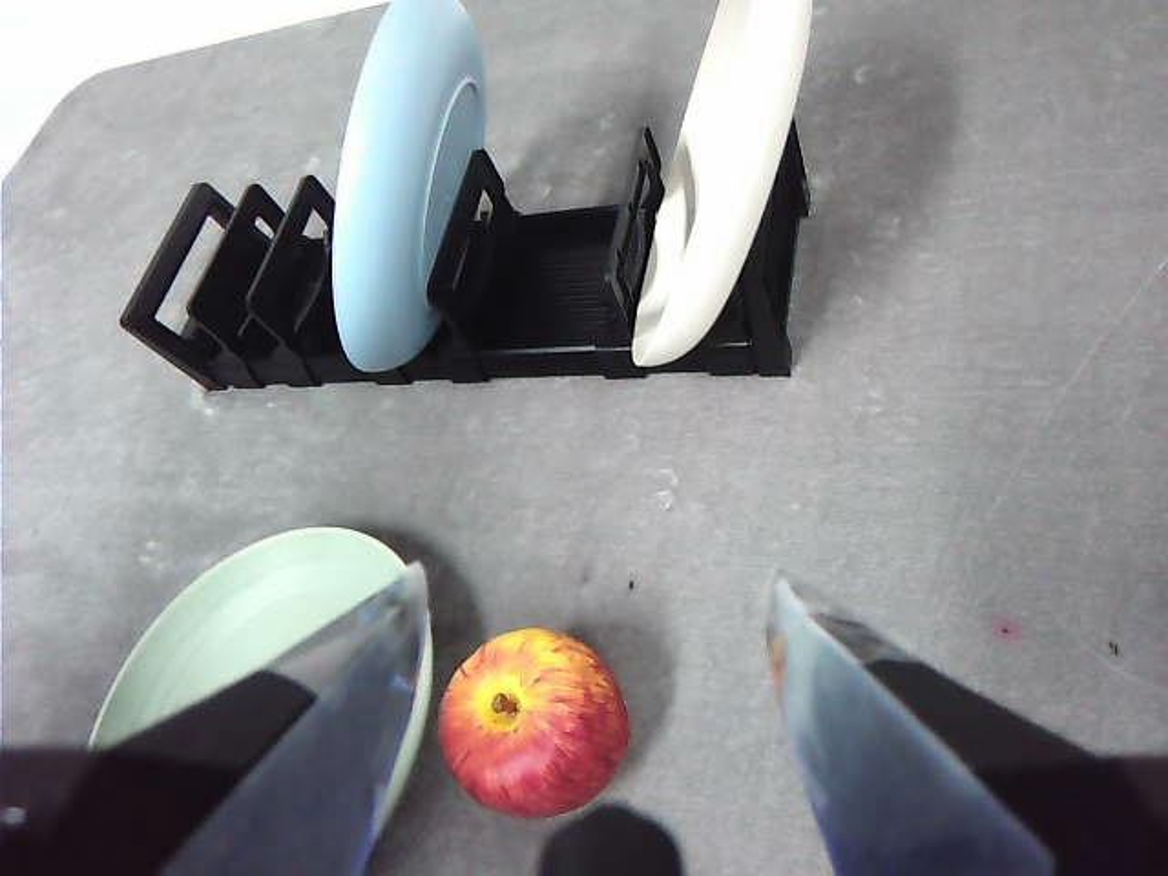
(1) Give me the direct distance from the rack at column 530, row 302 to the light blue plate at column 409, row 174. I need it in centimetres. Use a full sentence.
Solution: The rack at column 530, row 302 and the light blue plate at column 409, row 174 are 15 cm apart.
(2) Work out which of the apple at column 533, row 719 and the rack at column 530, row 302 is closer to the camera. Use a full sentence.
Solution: Comparing the apple at column 533, row 719 with the rack at column 530, row 302, the nearer to the camera is the apple.
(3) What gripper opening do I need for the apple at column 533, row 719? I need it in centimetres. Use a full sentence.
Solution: The real-world width of the apple at column 533, row 719 is close to 7 cm.
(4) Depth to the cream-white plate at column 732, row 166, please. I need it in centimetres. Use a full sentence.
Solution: The cream-white plate at column 732, row 166 lies at roughly 28 cm from the camera.
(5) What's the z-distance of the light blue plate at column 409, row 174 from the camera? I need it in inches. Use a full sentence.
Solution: From where the picture was taken, the light blue plate at column 409, row 174 is about 14 in away.
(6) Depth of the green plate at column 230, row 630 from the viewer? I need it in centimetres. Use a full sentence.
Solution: The green plate at column 230, row 630 lies at roughly 46 cm from the camera.
